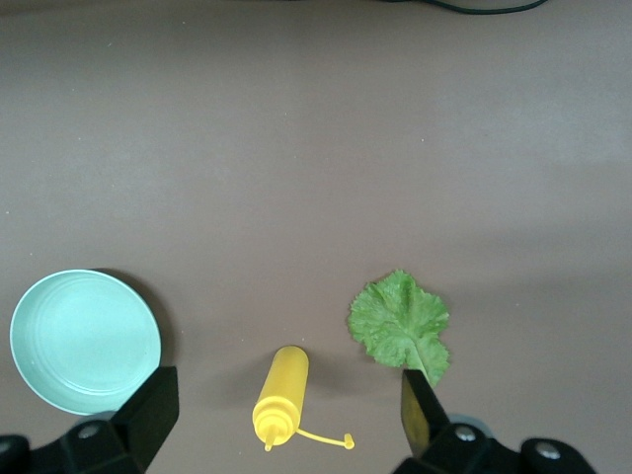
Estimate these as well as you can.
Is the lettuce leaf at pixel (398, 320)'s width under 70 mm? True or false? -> false
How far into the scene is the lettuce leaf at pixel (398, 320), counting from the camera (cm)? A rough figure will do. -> Its depth is about 49 cm.
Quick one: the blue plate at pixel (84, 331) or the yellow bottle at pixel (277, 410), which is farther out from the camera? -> The blue plate sits farther back.
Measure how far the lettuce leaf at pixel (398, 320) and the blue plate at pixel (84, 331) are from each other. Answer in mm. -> Roughly 420 mm.
